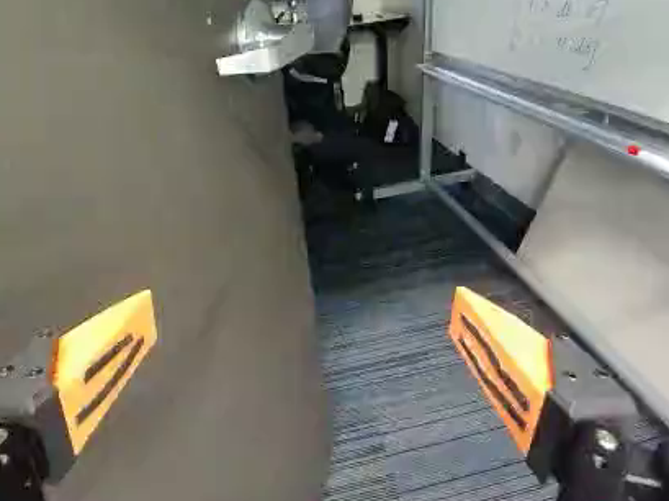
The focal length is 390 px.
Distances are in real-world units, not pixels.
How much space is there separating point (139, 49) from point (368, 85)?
2.865 m

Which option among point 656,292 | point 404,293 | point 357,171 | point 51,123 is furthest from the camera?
point 357,171

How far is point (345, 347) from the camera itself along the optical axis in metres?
1.306

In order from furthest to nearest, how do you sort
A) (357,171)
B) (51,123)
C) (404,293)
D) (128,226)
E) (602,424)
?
(357,171) > (404,293) > (128,226) > (51,123) > (602,424)

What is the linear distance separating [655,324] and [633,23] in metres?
0.726

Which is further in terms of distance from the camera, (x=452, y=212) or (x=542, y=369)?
(x=452, y=212)

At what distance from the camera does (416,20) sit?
223.5 centimetres

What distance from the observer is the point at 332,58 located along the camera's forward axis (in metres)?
1.651

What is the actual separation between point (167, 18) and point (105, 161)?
5.38 inches

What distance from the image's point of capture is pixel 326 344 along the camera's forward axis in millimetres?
1320

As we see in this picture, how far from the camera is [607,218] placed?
1153 millimetres

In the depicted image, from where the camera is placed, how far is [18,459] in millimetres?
96

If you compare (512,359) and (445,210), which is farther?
(445,210)

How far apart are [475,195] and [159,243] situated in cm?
186.8

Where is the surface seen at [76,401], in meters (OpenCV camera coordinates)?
(-0.084, 0.049, 0.124)

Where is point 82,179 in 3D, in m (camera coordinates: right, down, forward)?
(-0.162, -0.045, 0.230)

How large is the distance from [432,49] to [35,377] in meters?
1.761

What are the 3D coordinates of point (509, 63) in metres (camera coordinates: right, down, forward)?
(0.517, -0.559, 1.154)

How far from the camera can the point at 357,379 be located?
1215 millimetres

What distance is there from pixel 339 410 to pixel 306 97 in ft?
4.377

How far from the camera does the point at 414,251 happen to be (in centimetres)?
166.1

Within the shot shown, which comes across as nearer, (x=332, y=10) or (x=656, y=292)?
(x=656, y=292)

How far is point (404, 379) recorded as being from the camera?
1.207m
